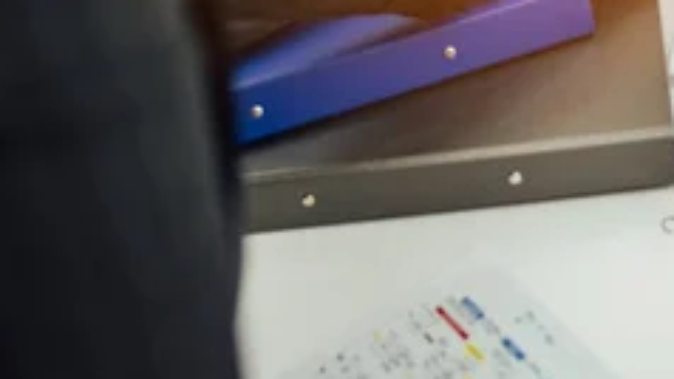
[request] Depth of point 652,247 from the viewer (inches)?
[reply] 44.9 inches.
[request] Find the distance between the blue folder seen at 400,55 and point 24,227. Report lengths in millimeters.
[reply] About 425 millimeters, straight-line.
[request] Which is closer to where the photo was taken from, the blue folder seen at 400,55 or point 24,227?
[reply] Point 24,227 is closer to the camera.
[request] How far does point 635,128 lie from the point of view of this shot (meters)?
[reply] I'd estimate 1.155 meters.
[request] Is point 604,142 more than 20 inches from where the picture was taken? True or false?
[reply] True
